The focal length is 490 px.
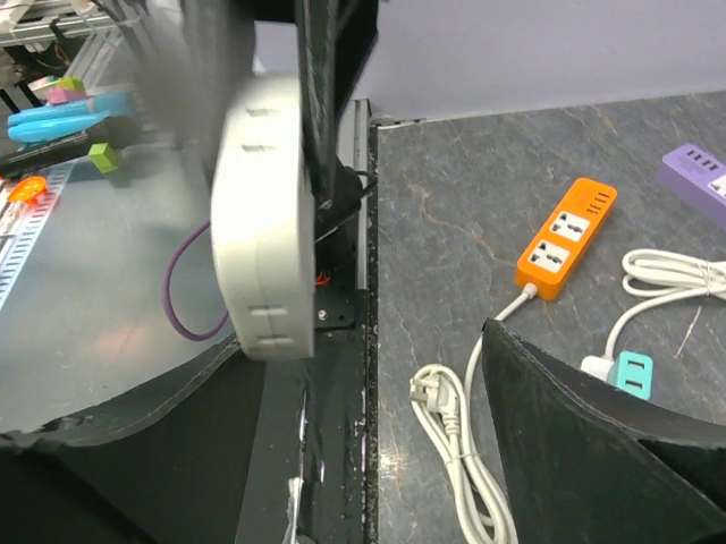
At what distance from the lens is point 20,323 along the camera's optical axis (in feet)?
2.00

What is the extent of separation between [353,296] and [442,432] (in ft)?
0.60

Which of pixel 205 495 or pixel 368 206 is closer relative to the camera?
pixel 205 495

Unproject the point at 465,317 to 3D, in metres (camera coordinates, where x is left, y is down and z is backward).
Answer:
(-0.110, 0.049, -0.520)

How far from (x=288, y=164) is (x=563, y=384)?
0.226 feet

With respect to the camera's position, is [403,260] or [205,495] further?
[403,260]

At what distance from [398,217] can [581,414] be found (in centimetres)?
55.0

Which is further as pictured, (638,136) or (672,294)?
(638,136)

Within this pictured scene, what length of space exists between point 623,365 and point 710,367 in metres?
0.13

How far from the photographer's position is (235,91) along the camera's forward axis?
0.11m

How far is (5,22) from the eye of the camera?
41.76 inches

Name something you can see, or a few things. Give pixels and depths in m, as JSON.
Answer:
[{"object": "white plug", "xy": [427, 391], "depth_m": 0.449}, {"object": "teal plug", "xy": [632, 372], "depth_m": 0.382}, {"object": "white socket block", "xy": [263, 227], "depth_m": 0.094}, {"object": "orange power strip", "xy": [566, 238], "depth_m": 0.522}]

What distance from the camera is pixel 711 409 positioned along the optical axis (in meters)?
0.43

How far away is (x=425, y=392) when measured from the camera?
0.45 metres

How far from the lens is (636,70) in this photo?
719 mm

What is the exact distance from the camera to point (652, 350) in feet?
1.53

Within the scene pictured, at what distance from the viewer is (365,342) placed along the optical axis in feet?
1.70

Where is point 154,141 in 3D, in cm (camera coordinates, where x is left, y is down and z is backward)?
(33.0, -20.8, -78.7)
